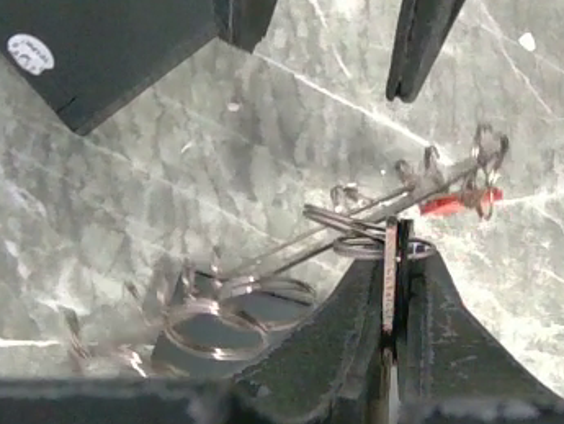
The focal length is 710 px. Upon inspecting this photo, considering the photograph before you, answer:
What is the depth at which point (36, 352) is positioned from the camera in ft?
1.14

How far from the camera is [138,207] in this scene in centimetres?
35.0

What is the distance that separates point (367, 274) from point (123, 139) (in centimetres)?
24.5

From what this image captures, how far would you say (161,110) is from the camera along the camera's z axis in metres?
0.35

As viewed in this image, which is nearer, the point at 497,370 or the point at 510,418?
the point at 510,418

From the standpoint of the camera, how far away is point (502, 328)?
36.8cm

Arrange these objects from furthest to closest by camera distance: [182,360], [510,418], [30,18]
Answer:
1. [182,360]
2. [30,18]
3. [510,418]

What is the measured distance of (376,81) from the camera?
359 mm

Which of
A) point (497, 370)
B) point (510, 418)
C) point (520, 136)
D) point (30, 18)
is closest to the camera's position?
point (510, 418)

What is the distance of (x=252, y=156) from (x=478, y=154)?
0.12 m

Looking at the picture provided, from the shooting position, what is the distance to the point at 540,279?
0.37 meters

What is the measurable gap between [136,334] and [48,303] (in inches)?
1.59

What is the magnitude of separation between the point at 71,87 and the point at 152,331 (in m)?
0.12

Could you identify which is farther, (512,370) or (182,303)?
(182,303)

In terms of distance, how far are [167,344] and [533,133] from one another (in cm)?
21.5

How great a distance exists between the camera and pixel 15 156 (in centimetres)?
34.5

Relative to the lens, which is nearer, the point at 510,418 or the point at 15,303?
the point at 510,418

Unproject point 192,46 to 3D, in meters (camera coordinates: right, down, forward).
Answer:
(-0.039, -0.076, 0.335)

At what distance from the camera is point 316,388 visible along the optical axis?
0.259 ft

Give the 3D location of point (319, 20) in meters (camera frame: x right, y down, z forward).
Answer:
(0.019, -0.096, 0.356)

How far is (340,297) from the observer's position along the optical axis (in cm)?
11.4

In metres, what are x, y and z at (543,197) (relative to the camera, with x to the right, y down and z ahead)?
(0.143, -0.008, 0.369)

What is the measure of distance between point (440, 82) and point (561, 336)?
0.15 m
